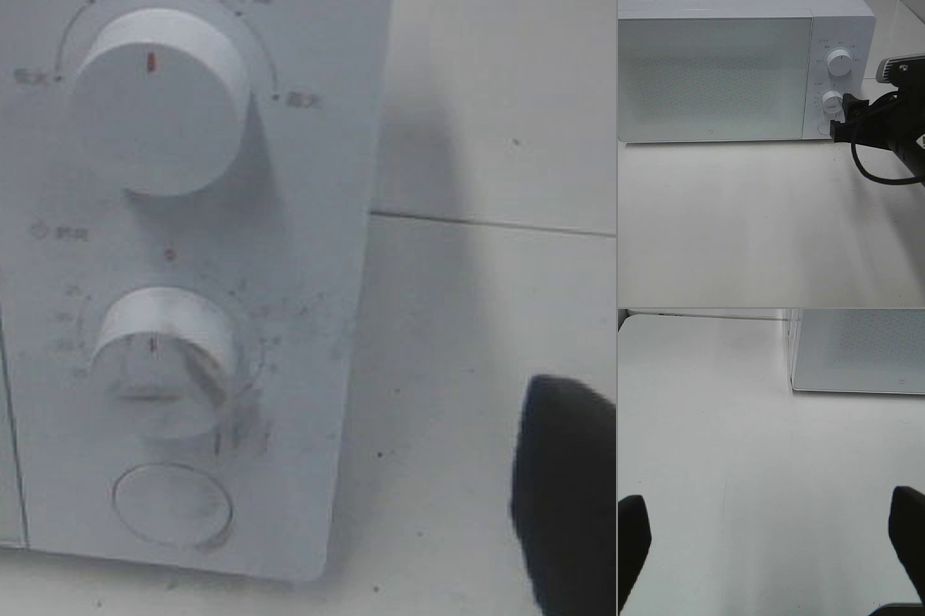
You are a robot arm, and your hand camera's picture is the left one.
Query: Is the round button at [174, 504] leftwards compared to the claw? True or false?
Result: true
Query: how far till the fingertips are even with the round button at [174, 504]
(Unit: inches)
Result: 4.9
